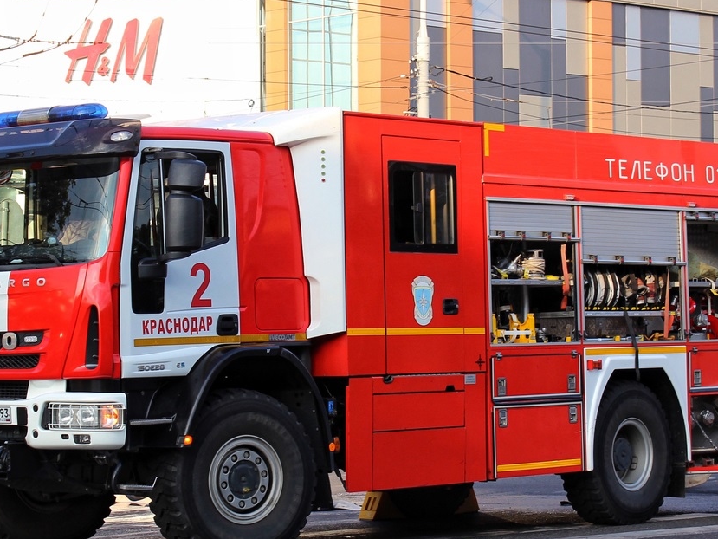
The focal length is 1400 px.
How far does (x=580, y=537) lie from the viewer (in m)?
11.0

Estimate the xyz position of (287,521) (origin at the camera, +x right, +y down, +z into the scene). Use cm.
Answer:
(-49, 172, 958)

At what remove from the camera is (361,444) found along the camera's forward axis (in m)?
10.1

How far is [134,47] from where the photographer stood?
1725 inches

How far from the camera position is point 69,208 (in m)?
9.17

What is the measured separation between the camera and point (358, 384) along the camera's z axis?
10101 millimetres

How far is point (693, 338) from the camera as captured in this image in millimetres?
12848

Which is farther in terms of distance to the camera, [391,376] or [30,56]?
[30,56]

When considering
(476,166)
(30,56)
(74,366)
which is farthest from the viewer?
(30,56)

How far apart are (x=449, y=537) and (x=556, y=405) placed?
1.40 meters

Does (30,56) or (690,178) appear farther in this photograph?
(30,56)

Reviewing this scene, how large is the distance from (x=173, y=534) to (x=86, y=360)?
131 centimetres

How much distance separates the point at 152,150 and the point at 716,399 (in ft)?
21.1

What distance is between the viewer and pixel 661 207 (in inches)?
499

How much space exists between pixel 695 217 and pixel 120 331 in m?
6.23

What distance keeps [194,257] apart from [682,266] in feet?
17.3

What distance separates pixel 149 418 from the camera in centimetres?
905

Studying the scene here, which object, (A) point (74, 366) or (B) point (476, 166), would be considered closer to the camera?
(A) point (74, 366)

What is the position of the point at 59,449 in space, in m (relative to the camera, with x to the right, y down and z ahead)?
(-1.91, 1.14, 8.90)

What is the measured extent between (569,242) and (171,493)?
14.6 ft

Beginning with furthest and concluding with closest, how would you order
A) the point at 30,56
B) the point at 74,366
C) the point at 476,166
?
1. the point at 30,56
2. the point at 476,166
3. the point at 74,366

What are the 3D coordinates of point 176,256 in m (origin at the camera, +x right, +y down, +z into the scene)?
(-1.21, -0.08, 9.25)

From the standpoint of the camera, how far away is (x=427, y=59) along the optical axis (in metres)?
26.9
